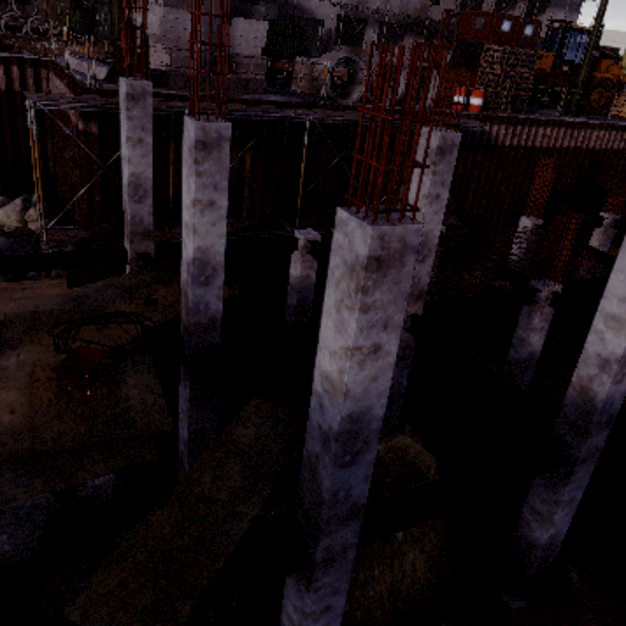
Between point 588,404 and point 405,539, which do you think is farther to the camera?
point 405,539

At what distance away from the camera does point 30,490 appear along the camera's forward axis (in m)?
7.21

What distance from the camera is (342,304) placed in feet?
18.3

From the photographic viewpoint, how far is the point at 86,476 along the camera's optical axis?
7520mm

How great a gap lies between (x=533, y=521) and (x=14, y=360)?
9.58 meters

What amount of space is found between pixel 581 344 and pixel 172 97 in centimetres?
1809

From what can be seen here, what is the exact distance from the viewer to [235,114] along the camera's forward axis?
18.7 meters

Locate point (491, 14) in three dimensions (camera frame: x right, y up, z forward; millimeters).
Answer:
(13265, 22011, 40855)

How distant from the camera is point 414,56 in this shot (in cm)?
450

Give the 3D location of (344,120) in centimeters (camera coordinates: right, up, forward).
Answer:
(120, 717, 2077)

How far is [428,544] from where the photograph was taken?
1071cm

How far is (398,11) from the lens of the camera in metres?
45.3

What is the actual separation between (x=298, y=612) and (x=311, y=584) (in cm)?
77

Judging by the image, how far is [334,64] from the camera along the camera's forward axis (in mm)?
20007

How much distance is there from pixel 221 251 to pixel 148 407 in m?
2.98

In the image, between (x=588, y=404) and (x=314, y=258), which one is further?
(x=314, y=258)

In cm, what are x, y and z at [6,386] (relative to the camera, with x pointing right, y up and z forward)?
(-478, -115, 891)

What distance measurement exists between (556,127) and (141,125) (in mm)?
20639

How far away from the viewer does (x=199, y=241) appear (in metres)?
9.72

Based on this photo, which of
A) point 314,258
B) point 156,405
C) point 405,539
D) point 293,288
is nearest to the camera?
point 156,405

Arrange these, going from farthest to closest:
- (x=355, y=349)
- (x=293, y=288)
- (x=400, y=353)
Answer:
(x=293, y=288), (x=400, y=353), (x=355, y=349)

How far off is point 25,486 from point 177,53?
56.6ft

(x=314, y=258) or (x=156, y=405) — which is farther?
(x=314, y=258)
